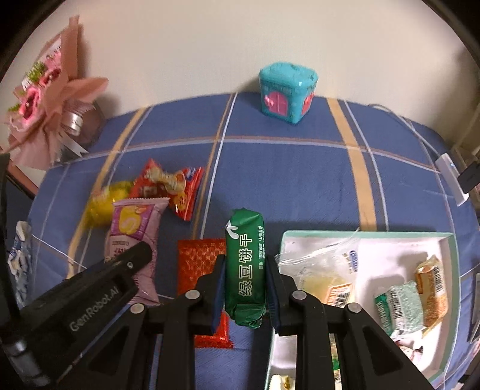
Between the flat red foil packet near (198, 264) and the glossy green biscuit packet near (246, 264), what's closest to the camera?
The glossy green biscuit packet.

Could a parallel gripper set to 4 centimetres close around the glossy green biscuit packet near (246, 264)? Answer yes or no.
Yes.

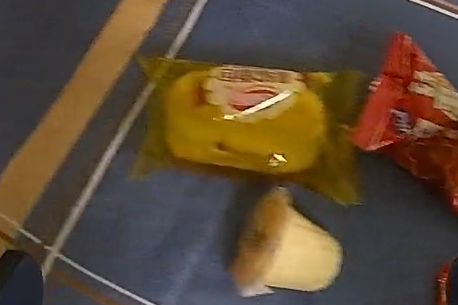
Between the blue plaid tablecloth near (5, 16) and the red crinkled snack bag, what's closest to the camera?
The red crinkled snack bag.

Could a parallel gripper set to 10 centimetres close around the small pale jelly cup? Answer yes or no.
Yes.

